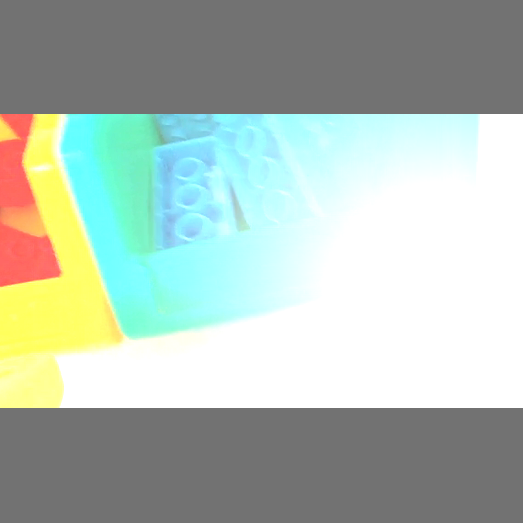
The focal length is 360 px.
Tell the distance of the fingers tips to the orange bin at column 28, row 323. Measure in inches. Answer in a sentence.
The orange bin at column 28, row 323 sits 3.1 in from the gripper's fingertips.
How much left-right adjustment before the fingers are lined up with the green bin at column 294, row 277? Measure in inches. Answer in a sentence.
Seen from the wrist camera, the green bin at column 294, row 277 is offset from the fingertips by 0.7 in to the right.
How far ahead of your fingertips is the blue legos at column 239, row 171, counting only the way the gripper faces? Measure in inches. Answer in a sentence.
The along-axis distance from the fingertips to the blue legos at column 239, row 171 works out to 3.4 in.
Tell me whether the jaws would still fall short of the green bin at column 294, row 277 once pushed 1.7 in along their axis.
no
